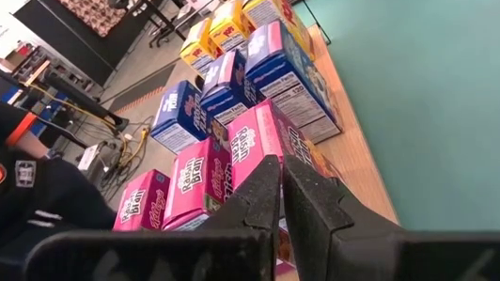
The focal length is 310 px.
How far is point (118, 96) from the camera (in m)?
4.570
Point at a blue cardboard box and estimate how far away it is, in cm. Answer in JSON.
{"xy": [227, 92], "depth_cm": 29.1}
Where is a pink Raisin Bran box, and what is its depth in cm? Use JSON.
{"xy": [147, 191], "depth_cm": 26.2}
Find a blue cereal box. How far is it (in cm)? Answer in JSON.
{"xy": [284, 75], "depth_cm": 27.8}
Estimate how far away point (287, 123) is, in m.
0.237
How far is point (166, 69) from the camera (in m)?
3.959
